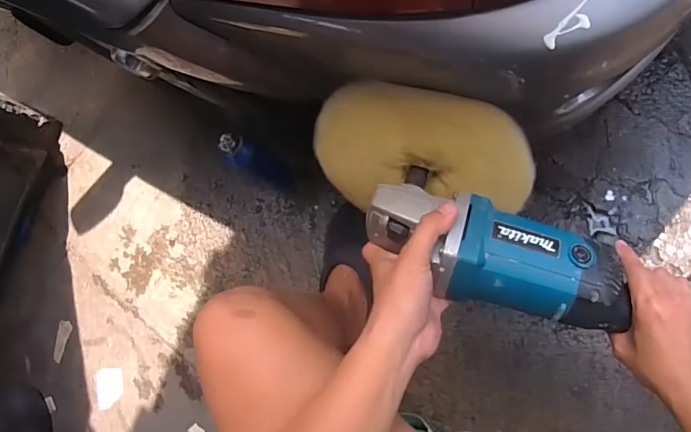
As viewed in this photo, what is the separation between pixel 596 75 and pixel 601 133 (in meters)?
0.370

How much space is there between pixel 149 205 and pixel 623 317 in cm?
101.4

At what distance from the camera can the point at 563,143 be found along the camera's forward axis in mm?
851

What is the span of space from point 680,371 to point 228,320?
1.359 feet

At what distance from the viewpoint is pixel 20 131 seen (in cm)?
115.5

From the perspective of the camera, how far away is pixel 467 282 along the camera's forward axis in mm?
447

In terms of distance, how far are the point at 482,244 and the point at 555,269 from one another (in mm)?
71

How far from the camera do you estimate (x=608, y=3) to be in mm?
336

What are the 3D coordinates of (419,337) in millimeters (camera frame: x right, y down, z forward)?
(63, 103, 421)

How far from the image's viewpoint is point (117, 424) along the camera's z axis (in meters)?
1.079

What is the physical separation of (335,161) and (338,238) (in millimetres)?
392

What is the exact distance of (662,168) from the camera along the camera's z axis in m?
0.800

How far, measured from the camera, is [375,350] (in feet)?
1.322

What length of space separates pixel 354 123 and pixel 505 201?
17.5cm

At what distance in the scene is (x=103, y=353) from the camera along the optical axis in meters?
1.116

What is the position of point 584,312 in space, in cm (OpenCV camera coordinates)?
(22.2, 8.3, 42.8)

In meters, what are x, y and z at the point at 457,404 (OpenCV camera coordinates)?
(0.198, 0.328, 0.833)

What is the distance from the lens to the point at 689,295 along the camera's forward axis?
0.389m
